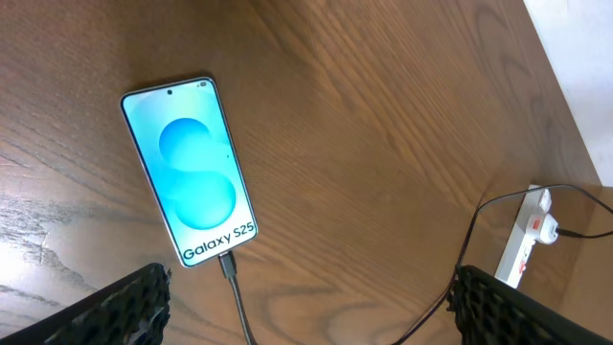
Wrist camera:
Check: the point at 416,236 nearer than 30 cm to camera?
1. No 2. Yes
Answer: 1
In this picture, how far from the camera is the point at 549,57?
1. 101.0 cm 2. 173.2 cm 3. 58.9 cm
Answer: 3
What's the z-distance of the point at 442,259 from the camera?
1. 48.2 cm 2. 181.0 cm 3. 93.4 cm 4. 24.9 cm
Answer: 1
